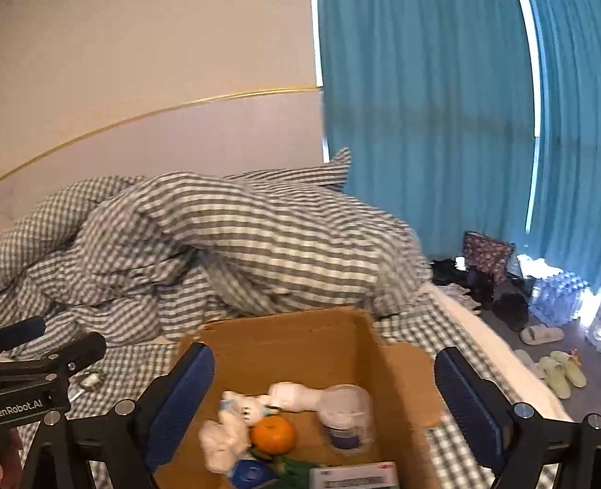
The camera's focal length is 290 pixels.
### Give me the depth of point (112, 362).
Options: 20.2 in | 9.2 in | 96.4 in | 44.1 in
20.2 in

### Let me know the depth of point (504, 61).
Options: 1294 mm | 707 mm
1294 mm

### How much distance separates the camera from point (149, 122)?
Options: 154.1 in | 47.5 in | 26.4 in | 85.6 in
47.5 in

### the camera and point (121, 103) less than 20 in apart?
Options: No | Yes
No

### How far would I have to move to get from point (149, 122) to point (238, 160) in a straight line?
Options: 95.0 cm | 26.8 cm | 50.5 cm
50.5 cm

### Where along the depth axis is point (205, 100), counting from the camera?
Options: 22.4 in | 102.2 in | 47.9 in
47.9 in

